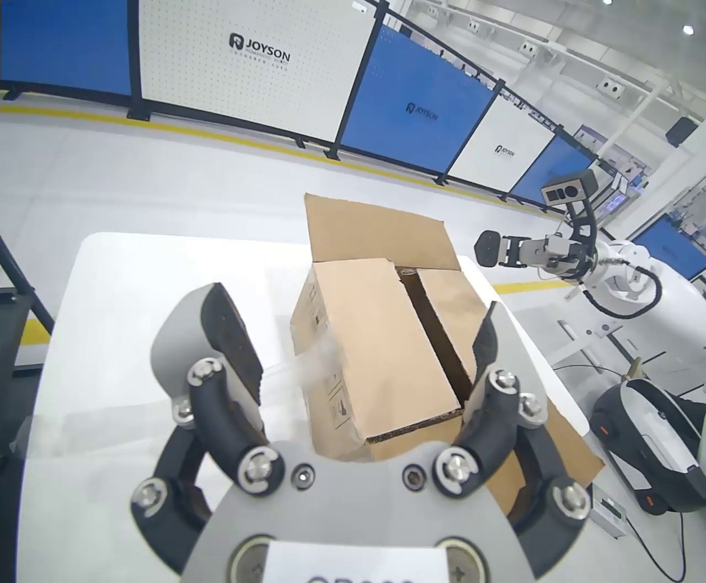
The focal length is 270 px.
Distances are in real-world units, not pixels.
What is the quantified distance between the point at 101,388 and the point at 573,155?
5.14m

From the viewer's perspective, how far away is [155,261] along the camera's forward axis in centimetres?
44.5

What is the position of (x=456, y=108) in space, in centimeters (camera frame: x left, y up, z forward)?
(-94.1, 180.3, 251.8)

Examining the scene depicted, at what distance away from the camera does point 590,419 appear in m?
1.54

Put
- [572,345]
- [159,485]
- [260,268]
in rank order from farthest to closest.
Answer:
[572,345] → [260,268] → [159,485]

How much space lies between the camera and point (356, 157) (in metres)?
2.70

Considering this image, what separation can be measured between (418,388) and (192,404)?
0.25m

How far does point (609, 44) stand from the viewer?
3.65 meters

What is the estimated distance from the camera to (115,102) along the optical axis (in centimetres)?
161.5

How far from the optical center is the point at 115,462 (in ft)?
0.89

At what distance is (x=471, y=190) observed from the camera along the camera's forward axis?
3.58 meters

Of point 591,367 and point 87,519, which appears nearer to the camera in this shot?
point 87,519

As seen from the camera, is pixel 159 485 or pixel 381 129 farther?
pixel 381 129

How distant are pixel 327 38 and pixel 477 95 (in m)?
1.56

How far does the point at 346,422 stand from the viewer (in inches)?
10.37

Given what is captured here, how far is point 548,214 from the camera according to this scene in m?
4.56

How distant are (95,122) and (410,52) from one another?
227.2cm

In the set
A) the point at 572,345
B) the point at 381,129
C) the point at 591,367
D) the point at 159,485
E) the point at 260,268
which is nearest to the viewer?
the point at 159,485

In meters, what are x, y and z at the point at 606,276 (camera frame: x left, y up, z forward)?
(-0.385, 0.024, 0.392)

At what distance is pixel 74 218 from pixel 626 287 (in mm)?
1829

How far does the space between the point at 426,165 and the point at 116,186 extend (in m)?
2.78

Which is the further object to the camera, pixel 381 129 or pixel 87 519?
pixel 381 129

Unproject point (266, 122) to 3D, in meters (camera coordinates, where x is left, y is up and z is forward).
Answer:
(0.757, 1.372, 2.075)
